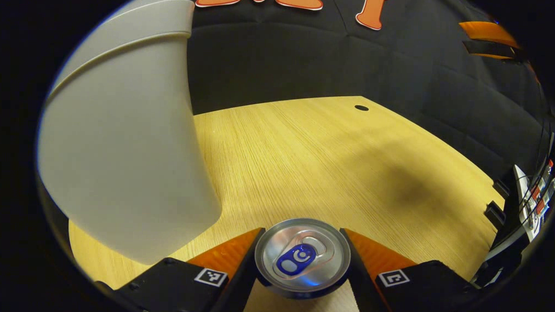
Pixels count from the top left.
The spot at pixel <378, 201> or the spot at pixel <449, 131>, farther from camera? Tell me briefly.
The spot at pixel <449, 131> is farther.

Figure out whether the silver pop can or the spot at pixel <370, 209> is nearer the camera. Tell me briefly.
The nearer one is the silver pop can.

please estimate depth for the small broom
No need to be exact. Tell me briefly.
I can't spot any small broom.

